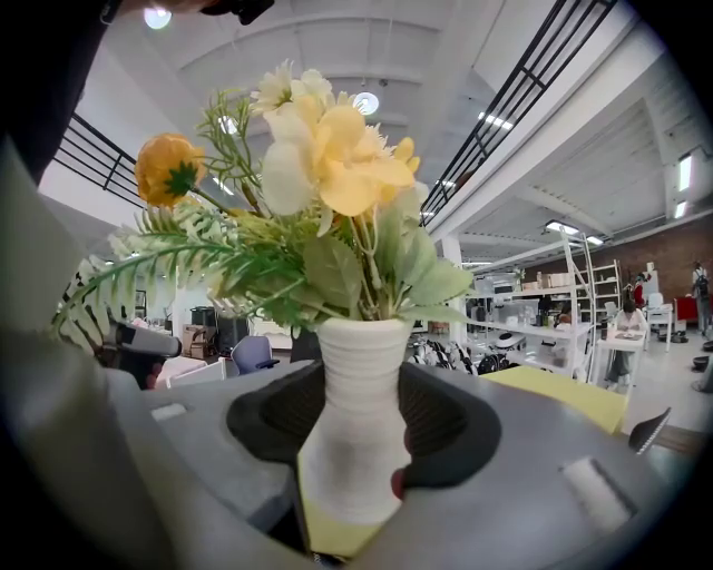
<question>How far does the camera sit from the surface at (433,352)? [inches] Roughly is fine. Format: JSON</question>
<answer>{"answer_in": 87}</answer>
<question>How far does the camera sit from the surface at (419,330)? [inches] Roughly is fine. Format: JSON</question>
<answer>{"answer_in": 250}</answer>
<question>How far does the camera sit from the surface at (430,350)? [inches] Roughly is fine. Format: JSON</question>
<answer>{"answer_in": 94}</answer>
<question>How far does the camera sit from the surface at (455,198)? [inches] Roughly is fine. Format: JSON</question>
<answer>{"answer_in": 98}</answer>
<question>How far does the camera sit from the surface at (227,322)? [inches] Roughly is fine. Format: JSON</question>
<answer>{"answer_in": 115}</answer>
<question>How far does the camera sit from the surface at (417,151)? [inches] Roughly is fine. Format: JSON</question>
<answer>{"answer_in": 161}</answer>
